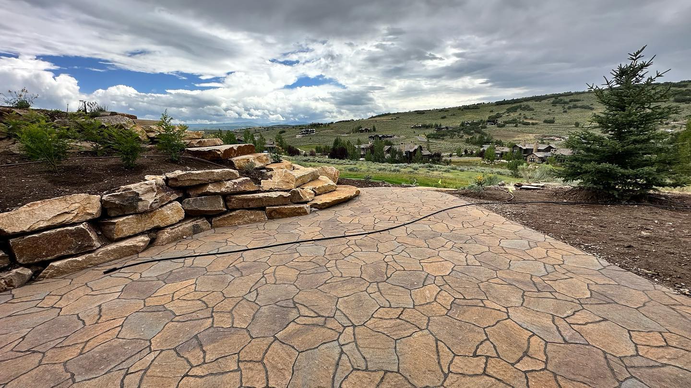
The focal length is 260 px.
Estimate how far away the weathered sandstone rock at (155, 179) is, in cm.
419.1
